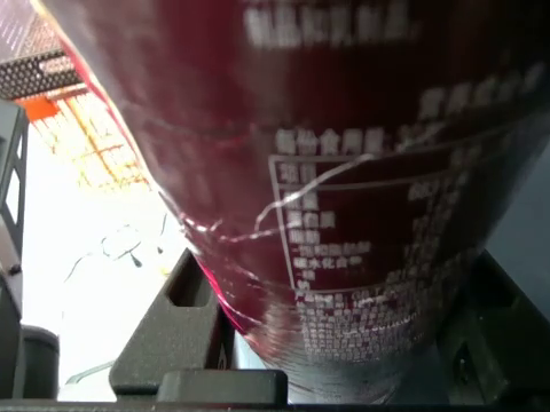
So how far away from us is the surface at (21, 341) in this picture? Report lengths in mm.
384 millimetres.

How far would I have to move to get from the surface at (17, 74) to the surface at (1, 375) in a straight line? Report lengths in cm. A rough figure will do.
50 centimetres.

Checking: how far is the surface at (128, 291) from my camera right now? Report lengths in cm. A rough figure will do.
123 centimetres.

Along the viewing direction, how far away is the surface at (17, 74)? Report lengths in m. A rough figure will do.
0.64 metres.

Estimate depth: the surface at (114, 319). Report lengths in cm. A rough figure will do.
118 centimetres.

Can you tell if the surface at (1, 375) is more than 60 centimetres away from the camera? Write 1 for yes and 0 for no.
0

